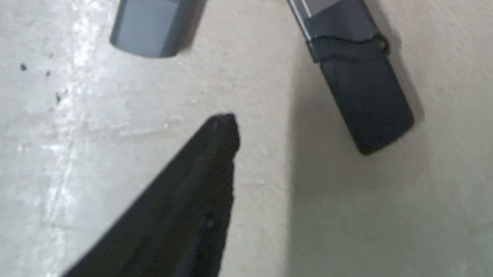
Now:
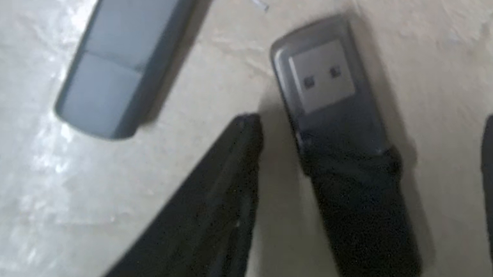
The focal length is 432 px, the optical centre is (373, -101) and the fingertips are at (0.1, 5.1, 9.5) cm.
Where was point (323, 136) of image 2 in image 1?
[325, 32]
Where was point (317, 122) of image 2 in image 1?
[319, 22]
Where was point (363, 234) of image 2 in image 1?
[364, 101]
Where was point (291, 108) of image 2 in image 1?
[298, 15]
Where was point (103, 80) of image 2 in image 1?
[147, 13]
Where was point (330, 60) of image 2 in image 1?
out of view
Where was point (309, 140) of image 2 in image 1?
[315, 35]
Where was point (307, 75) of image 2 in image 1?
out of view
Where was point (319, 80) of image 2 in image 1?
out of view
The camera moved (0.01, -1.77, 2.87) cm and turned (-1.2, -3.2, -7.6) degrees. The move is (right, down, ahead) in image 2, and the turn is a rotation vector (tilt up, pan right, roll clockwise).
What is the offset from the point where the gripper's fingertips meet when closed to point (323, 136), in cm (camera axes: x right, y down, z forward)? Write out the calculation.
Same point in image 1: (325, 32)
Lens distortion: small
Corrected for the turn = (325, 32) rotated by (1.2, 3.2, 7.6) degrees = (333, 16)
Disparity in y = 16 - 136 = -120 px
Pixels from centre = 16 - (-101) = 117 px
Depth = (focal length · move down - pixels from centre · move ahead) / disparity = (432 · (-1.77) - 117 · 2.87) / (-120) = (-764.64 - 335.79) / (-120) = -1100.43 / (-120) = 9.2 cm
Right of the camera ≈ -1.1 cm
Down from the camera ≈ 4.7 cm
Offset = (right, down, depth) - fingertips = (-1.1, 4.7, 9.2) - (0.1, 5.1, 9.5) = (-1.2, -0.4, -0.3) cm
Between the fingers? yes
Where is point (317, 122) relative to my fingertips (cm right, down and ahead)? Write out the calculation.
Same point in image 1: (319, 22)
Lens distortion: small
Corrected for the turn = (319, 22) rotated by (1.2, 3.2, 7.6) degrees = (329, 5)
Disparity in y = 5 - 122 = -117 px
Pixels from centre = 5 - (-101) = 106 px
Depth = (focal length · move down - pixels from centre · move ahead) / disparity = (432 · (-1.77) - 106 · 2.87) / (-117) = (-764.64 - 304.22) / (-117) = -1068.86 / (-117) = 9.1 cm
Right of the camera ≈ -1.2 cm
Down from the camera ≈ 4.4 cm
Offset = (right, down, depth) - fingertips = (-1.2, 4.4, 9.1) - (0.1, 5.1, 9.5) = (-1.3, -0.7, -0.4) cm
Between the fingers? yes
